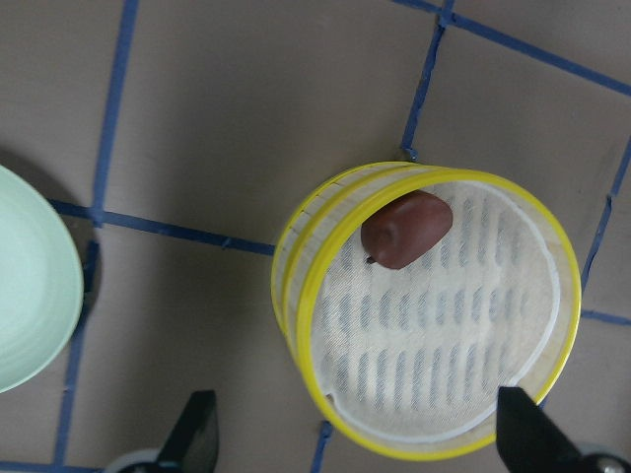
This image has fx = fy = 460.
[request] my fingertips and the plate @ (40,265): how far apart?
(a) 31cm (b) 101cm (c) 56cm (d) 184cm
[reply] (a)
